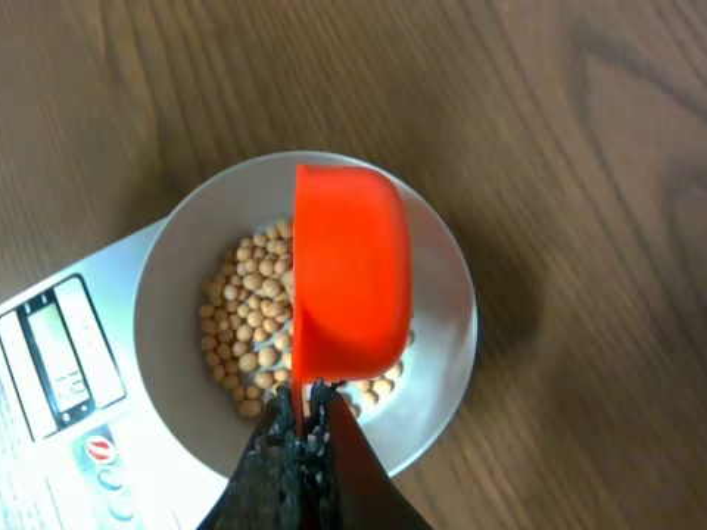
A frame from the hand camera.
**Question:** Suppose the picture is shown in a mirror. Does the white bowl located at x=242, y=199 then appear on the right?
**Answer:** yes

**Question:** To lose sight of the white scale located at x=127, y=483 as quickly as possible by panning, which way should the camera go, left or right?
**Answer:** right

